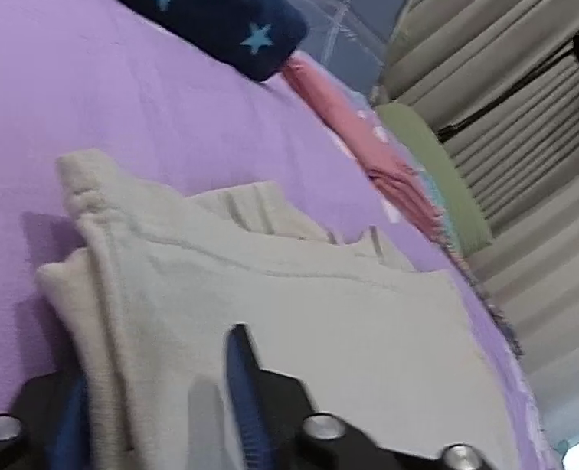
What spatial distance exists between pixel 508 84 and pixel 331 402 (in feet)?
5.28

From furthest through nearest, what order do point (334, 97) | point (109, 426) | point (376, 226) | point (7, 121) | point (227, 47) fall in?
point (334, 97) → point (376, 226) → point (227, 47) → point (7, 121) → point (109, 426)

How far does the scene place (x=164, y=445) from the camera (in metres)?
0.10

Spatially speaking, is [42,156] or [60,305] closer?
[60,305]

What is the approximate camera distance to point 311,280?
234mm

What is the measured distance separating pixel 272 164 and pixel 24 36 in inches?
6.41

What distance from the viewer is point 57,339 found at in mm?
107

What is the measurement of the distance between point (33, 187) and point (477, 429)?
1.117 ft

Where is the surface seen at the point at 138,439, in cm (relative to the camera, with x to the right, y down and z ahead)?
(-3.2, 4.7, 9.5)

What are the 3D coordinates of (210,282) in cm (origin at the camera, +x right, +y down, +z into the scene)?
(-2.7, 1.6, 16.0)

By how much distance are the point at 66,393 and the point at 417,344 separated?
10.55 inches

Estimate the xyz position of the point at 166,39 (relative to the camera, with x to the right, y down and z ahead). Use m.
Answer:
(-0.078, -0.134, 0.293)

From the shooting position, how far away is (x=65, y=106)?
6.23 inches

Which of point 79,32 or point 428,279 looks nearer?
point 79,32

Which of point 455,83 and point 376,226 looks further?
point 455,83

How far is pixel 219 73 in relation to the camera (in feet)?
1.06

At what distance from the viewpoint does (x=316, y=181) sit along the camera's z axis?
339mm

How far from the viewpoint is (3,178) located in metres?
0.12

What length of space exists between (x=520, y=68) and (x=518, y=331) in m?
0.87

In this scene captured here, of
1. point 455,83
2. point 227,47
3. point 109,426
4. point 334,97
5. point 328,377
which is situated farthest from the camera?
point 455,83

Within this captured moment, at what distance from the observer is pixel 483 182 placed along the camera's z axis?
1.45 metres

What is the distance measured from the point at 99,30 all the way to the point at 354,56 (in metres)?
1.18

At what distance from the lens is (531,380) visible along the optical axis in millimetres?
1260
